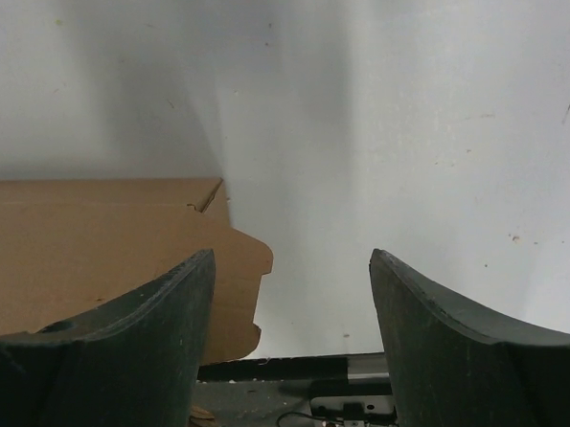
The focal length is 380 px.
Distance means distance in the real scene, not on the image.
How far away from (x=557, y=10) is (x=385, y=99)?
8.9 centimetres

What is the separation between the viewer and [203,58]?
20.7 cm

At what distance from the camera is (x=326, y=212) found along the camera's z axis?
241 mm

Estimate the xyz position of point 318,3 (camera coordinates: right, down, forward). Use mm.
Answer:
(17, -107, 188)

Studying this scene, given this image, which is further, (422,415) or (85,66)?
(85,66)

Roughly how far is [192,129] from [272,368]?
20.6cm

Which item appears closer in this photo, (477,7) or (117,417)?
(117,417)

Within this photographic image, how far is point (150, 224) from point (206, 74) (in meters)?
0.090

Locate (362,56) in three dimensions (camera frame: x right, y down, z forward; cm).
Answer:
(4.1, -8.4, 19.7)

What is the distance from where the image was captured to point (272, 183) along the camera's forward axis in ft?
0.776

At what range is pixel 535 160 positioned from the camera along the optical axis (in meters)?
0.210

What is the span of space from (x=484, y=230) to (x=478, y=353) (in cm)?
19.8

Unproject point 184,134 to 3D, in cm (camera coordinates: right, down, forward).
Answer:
(-6.1, -4.8, 22.9)

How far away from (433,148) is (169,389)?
0.607 ft

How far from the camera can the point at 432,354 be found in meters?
0.081

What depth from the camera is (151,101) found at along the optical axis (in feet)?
0.728

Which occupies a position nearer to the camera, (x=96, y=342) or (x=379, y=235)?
(x=96, y=342)

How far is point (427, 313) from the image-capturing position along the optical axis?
0.083m

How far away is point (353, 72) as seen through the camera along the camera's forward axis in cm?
20.1

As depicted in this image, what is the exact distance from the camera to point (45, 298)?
16.0 centimetres

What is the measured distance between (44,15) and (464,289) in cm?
30.6

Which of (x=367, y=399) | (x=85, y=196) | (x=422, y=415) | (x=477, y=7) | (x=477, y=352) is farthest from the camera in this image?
(x=367, y=399)

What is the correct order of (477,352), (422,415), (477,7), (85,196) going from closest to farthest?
(477,352)
(422,415)
(477,7)
(85,196)
